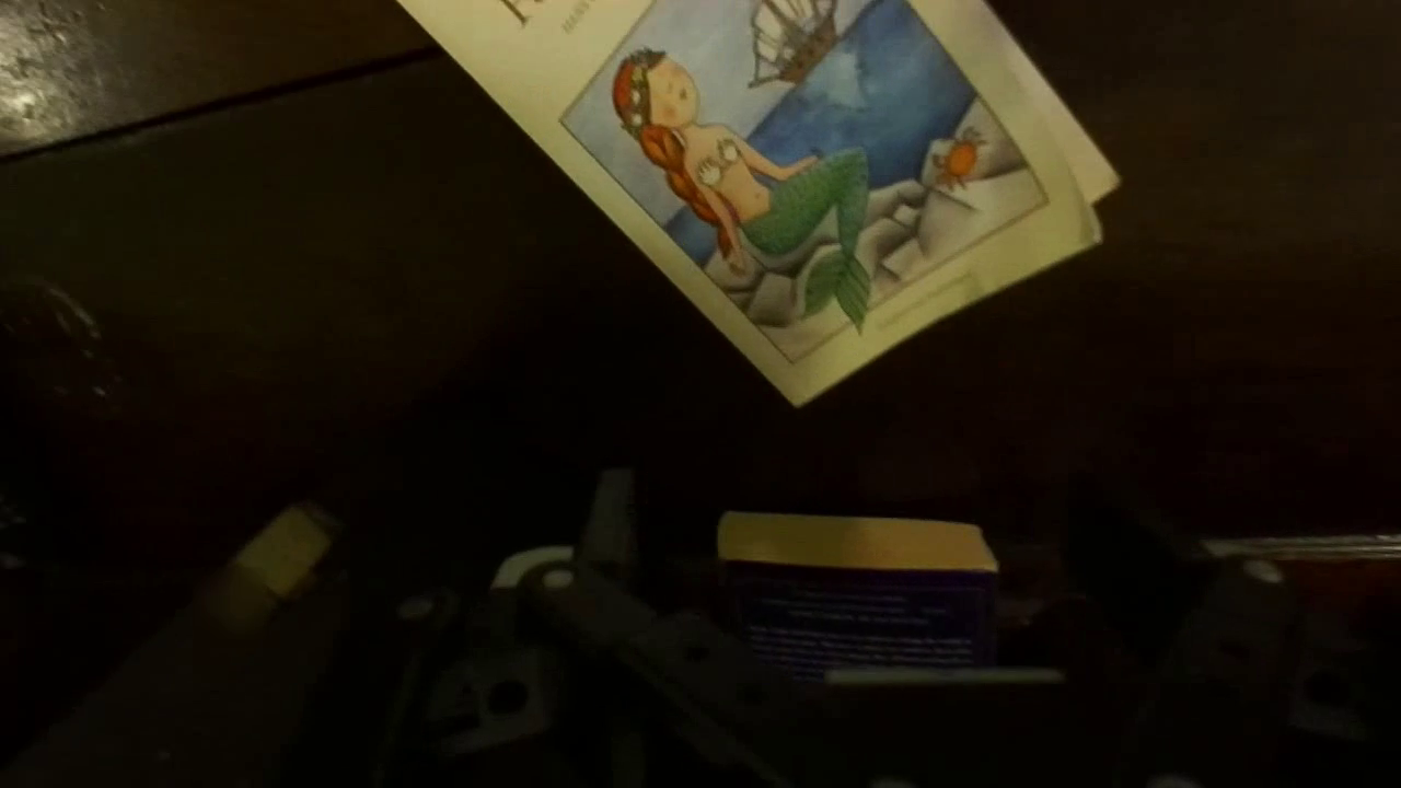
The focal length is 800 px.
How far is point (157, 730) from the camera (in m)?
0.198
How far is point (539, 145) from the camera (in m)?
0.269
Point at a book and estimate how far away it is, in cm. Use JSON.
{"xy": [863, 592], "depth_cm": 30.3}
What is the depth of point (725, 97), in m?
0.247
